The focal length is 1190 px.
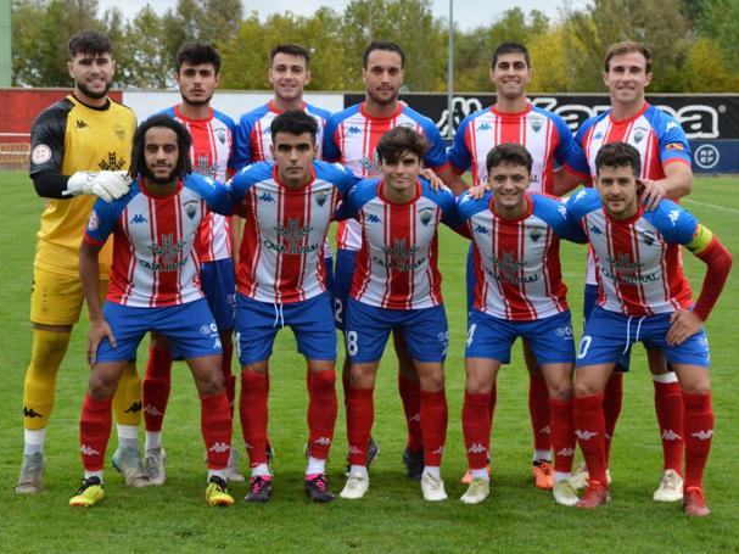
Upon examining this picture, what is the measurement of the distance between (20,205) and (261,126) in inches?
697

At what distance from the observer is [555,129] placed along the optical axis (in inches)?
248

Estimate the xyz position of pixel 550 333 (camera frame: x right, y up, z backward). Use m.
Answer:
(0.88, -0.27, -5.78)

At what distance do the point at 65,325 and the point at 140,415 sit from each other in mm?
660

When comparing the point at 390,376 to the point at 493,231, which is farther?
the point at 390,376

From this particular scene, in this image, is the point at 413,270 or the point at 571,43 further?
the point at 571,43

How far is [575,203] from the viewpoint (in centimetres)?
560

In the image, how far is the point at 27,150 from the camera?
1526 inches

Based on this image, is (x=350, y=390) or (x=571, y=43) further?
(x=571, y=43)

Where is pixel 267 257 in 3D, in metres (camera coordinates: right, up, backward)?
(-0.49, 0.09, -5.78)

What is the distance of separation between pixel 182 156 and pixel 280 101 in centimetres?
113

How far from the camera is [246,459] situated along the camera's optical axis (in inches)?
262

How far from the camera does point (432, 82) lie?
6160cm

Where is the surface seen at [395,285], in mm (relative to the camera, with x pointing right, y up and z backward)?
(126, -42, -5871)

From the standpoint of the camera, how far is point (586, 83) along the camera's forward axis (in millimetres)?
53702

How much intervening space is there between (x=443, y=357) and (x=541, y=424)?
677mm

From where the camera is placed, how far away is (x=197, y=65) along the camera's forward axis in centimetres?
623

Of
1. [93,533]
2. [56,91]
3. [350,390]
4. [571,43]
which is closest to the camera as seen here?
[93,533]

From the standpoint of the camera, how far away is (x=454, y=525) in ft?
17.4

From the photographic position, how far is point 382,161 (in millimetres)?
5641

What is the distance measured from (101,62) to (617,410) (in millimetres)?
3147

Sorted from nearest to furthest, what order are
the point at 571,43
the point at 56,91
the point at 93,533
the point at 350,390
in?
the point at 93,533 < the point at 350,390 < the point at 56,91 < the point at 571,43

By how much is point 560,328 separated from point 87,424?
7.55 ft
